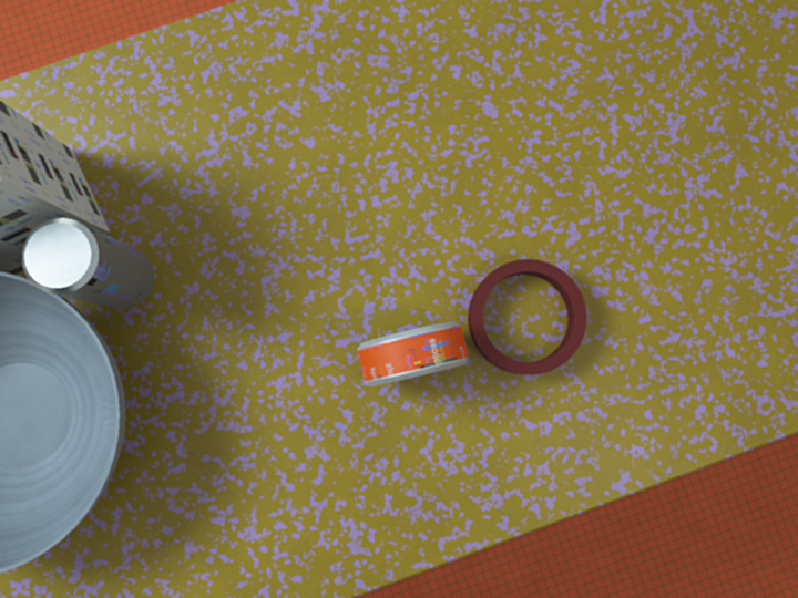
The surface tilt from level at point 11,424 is 0°.
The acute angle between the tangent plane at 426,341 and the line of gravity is 76°.
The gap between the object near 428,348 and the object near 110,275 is 185 mm.
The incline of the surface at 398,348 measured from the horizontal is 15°.
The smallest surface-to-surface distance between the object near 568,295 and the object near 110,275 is 270 mm.
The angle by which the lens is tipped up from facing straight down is 5°.
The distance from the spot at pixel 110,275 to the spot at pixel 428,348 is 239 mm.
